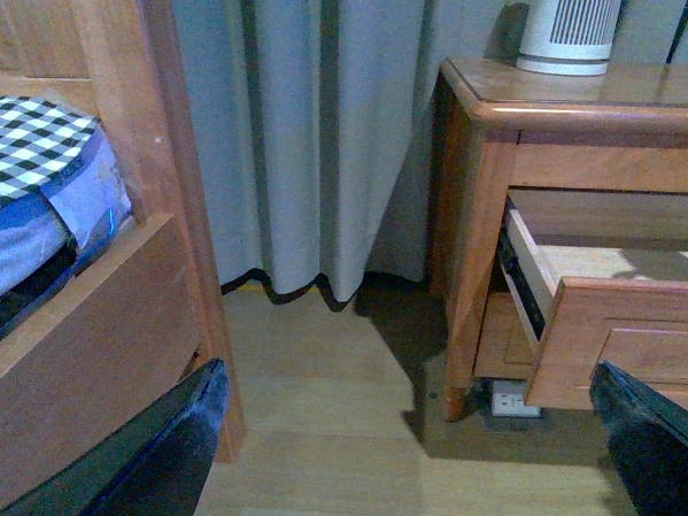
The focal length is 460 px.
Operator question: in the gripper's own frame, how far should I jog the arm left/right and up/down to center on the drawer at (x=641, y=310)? right 20.3 centimetres, down 12.5 centimetres
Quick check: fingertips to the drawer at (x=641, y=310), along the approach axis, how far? approximately 21.5 centimetres
